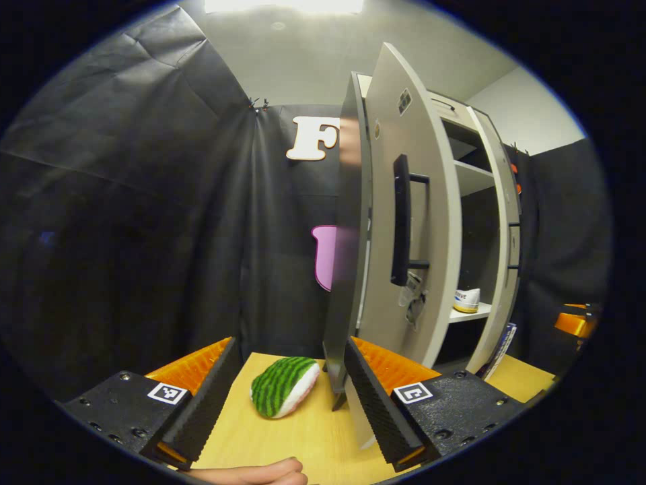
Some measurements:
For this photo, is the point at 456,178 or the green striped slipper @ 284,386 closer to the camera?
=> The point at 456,178.
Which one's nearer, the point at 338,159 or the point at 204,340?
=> The point at 204,340.
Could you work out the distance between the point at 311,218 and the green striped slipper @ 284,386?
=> Roughly 70.6 centimetres.
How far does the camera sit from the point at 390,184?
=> Roughly 31.8 centimetres.
